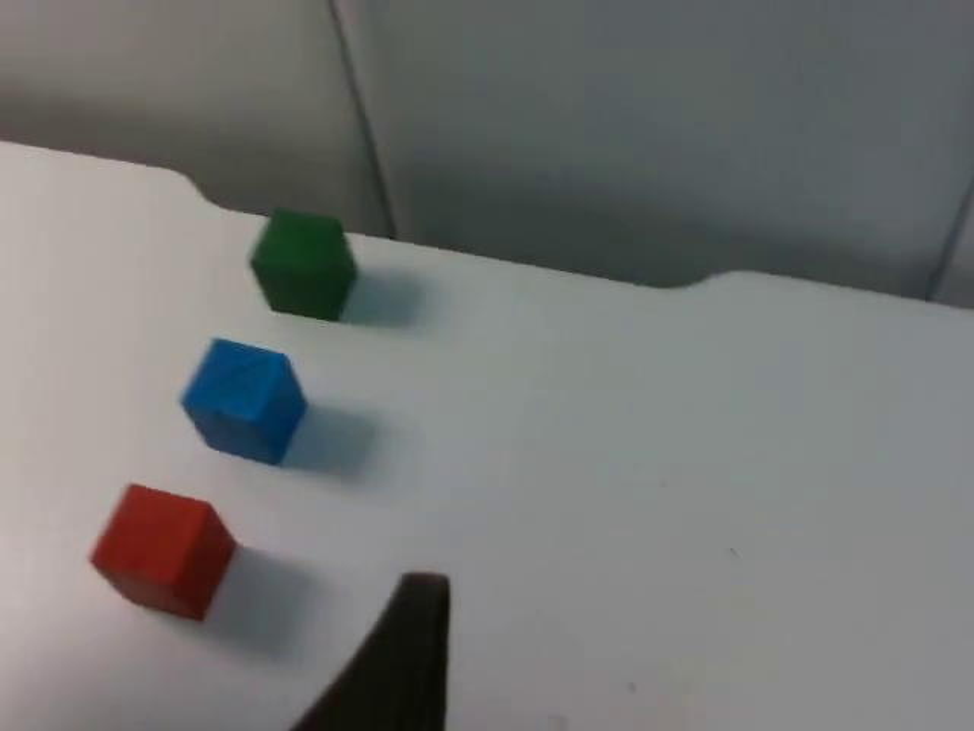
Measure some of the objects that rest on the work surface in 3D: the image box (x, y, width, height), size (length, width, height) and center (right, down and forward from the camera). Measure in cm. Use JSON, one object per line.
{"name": "red cube", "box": [91, 484, 145, 137], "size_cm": [5.3, 5.2, 5.0], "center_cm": [-17.5, 10.7, 51.2]}
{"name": "blue cube", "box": [181, 340, 125, 124], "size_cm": [5.3, 5.2, 5.2], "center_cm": [-14.5, 2.6, 56.9]}
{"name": "green cube", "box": [251, 209, 107, 112], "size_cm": [5.6, 5.3, 5.1], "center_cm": [-12.1, -6.3, 63.5]}

